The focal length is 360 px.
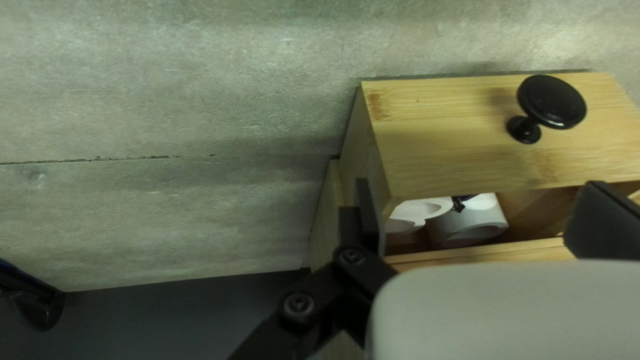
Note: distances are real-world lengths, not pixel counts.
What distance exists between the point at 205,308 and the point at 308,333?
0.459 m

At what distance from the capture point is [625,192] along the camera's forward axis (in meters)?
0.205

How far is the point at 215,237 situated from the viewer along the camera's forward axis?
1.224ft

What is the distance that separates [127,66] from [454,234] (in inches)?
9.96

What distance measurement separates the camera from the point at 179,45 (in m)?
0.164

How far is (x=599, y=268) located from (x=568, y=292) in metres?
0.013

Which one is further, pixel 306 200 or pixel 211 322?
pixel 211 322

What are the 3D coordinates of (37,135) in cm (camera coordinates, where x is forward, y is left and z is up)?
(20.2, 16.0, 2.5)

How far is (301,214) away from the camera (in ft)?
1.154

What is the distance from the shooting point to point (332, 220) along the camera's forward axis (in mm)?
270

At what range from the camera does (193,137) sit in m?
0.223

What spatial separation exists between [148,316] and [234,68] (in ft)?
1.419

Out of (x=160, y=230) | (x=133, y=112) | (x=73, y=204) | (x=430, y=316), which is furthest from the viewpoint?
(x=160, y=230)

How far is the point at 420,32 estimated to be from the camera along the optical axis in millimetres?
177

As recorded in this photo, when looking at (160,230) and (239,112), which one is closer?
(239,112)

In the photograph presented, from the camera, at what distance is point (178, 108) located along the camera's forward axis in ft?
0.655

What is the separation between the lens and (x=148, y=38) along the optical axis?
0.520 ft

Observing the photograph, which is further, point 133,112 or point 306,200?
point 306,200

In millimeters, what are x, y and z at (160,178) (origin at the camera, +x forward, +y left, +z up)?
(260, 116, 1)

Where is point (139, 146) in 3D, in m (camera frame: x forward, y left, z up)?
(0.224, 0.113, 0.021)

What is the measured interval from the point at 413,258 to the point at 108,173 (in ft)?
0.691

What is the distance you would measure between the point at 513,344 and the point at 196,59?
0.168 meters

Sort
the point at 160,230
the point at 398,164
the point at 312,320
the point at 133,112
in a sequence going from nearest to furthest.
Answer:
the point at 312,320
the point at 398,164
the point at 133,112
the point at 160,230
